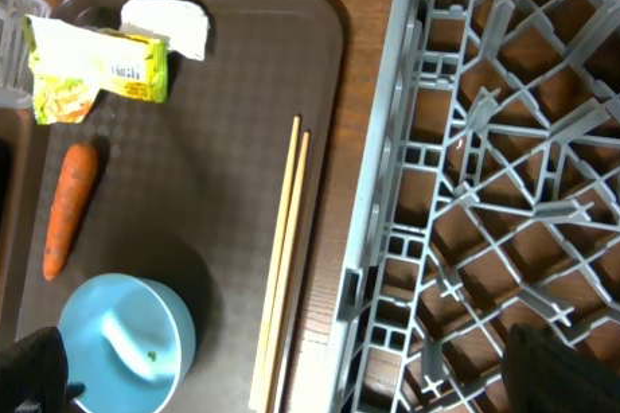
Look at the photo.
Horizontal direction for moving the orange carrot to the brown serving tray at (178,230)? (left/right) right
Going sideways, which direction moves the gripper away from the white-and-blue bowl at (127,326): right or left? right
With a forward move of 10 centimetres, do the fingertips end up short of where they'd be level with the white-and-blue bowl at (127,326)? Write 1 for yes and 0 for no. 1
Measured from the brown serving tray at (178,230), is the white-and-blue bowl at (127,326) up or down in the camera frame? down
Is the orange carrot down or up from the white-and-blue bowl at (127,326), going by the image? up
